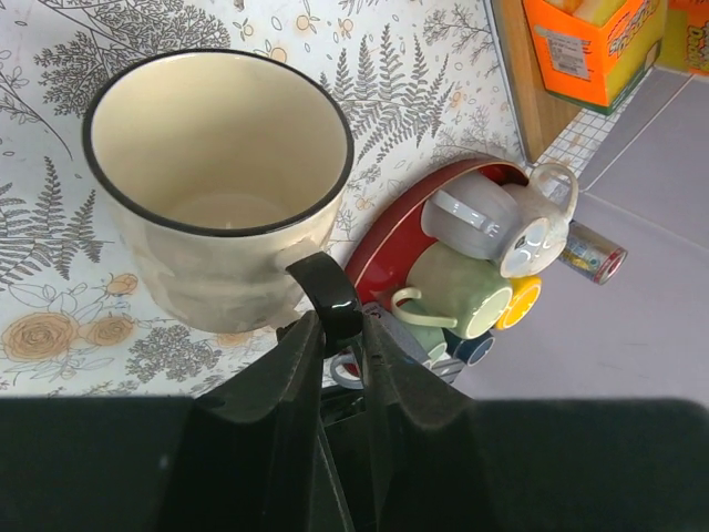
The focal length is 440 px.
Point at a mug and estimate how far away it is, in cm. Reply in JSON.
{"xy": [217, 150], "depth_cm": 18.2}
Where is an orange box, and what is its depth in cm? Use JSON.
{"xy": [592, 65], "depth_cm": 34.2}
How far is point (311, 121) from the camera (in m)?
0.167
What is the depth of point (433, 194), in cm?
39.5
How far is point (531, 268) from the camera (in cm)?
47.3
